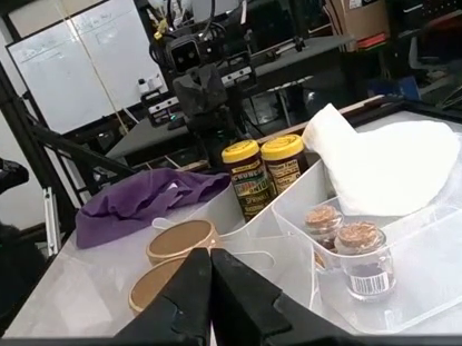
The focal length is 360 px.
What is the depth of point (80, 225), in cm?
68.0
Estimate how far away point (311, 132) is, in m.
0.432
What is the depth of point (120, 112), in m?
3.466
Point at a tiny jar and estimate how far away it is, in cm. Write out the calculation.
Position in the image: (361, 240)
Opposite edges: (355, 223), (377, 298)
Apparent size = sqrt((377 - 355)^2 + (298 - 223)^2) = 78 px
Real size: about 6.8 cm
Distance from the camera = focal length * real size / apparent size = 360 * 6.8 / 78 = 31.4 cm
